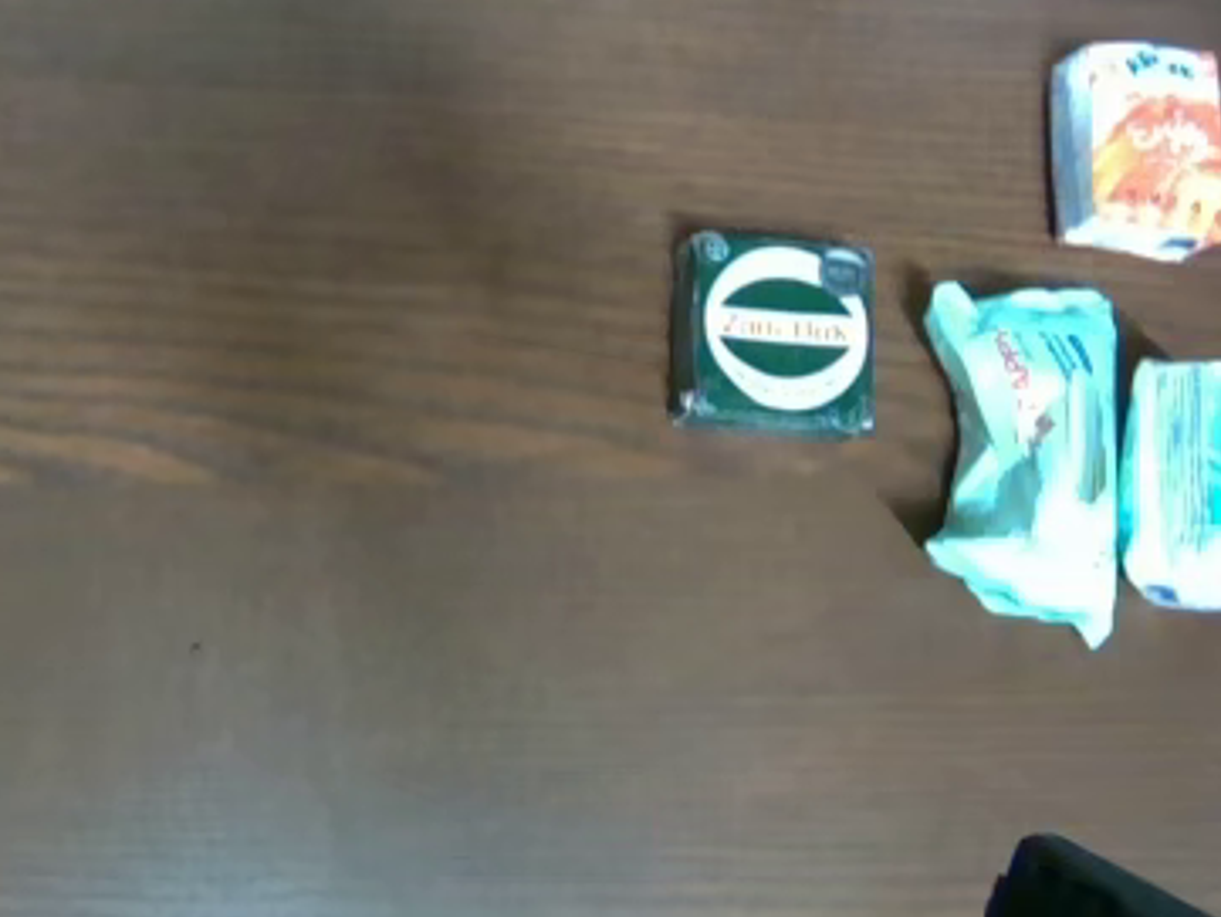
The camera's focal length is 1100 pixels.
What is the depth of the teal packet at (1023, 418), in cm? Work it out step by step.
True size ≈ 11.2 cm
Edges: (1023, 292), (1023, 617)
Size in pixels = 617 - 292 = 325 px
Distance from the camera = focal length × true size / size in pixels = 1100 × 11.2 / 325 = 37.9 cm
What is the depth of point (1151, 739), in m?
0.381
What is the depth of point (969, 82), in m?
0.415
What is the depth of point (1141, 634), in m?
0.387
